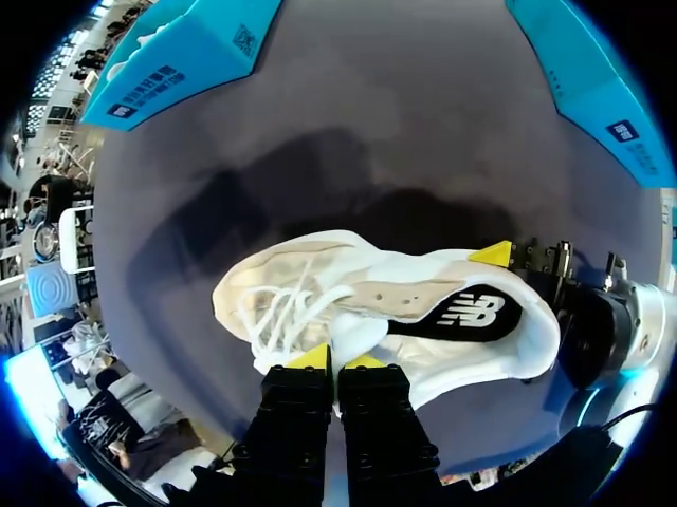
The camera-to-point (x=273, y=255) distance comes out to 168 mm.
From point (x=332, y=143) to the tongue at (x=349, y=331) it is 174 mm.
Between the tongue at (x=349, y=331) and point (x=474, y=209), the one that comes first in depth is the tongue at (x=349, y=331).
